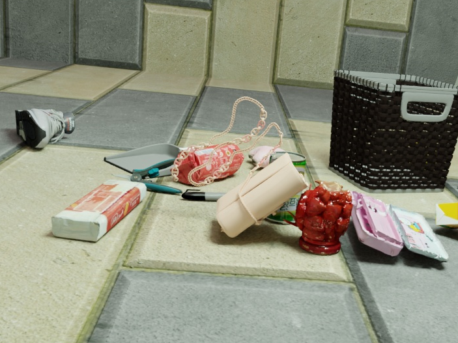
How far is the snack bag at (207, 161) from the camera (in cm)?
129.1
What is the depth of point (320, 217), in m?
0.927
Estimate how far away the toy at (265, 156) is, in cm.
144.4
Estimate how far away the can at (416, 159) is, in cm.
160.6
